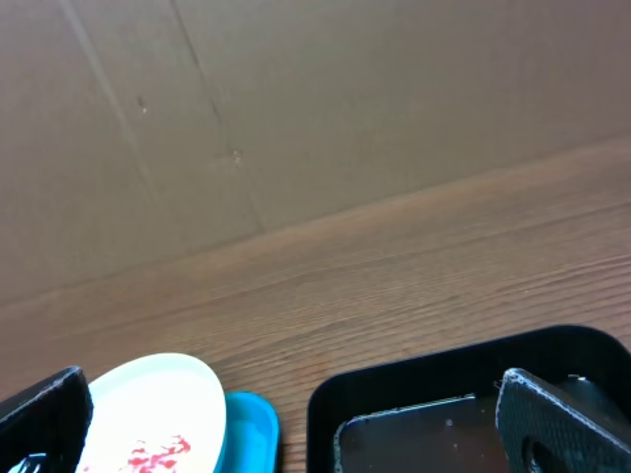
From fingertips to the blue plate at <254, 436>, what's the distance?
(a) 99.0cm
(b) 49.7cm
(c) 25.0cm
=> c
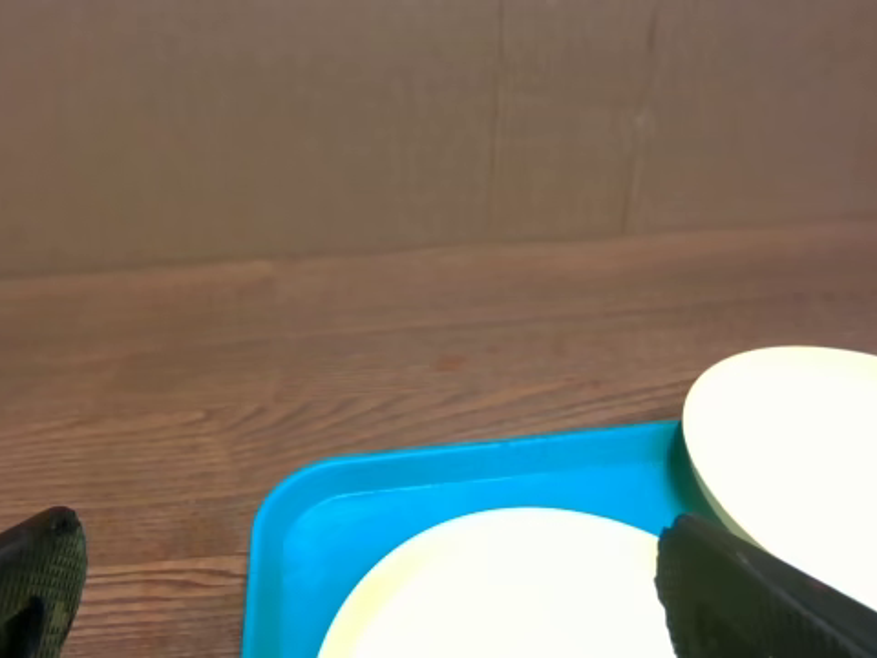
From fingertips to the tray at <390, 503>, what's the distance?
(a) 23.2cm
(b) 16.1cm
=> a
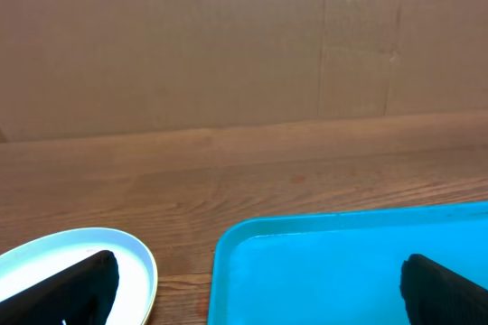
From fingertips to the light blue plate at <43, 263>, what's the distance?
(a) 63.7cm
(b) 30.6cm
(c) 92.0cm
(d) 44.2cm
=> b
